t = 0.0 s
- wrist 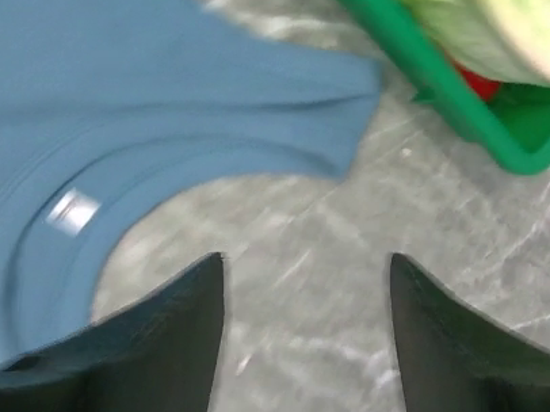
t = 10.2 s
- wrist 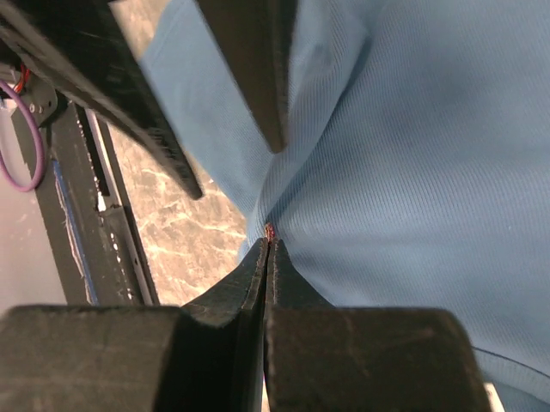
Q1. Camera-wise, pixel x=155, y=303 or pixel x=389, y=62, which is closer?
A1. Of pixel x=155, y=303 and pixel x=389, y=62, the one in front from the camera's view is pixel x=389, y=62.

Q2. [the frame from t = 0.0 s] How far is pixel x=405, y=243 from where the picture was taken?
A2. The estimated depth of pixel x=405, y=243 from the camera is 31.6 cm.

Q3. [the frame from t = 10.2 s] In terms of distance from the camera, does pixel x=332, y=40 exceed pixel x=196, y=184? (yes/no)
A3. Yes

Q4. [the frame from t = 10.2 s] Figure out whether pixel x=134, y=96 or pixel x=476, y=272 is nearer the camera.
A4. Looking at pixel x=476, y=272 and pixel x=134, y=96, what sits nearer the lens is pixel x=134, y=96.

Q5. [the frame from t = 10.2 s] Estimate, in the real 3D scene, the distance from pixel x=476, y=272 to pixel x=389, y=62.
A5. Straight-line distance, pixel x=476, y=272 to pixel x=389, y=62: 11.9 cm.

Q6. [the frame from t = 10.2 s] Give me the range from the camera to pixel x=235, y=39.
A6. The camera sees pixel x=235, y=39 at a depth of 13.1 cm.

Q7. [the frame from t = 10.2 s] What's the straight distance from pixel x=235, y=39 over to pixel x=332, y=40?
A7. Pixel x=332, y=40 lies at a distance from pixel x=235, y=39 of about 7.2 cm.

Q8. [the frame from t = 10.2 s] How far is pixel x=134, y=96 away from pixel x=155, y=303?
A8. Pixel x=134, y=96 and pixel x=155, y=303 sit about 26.5 cm from each other.

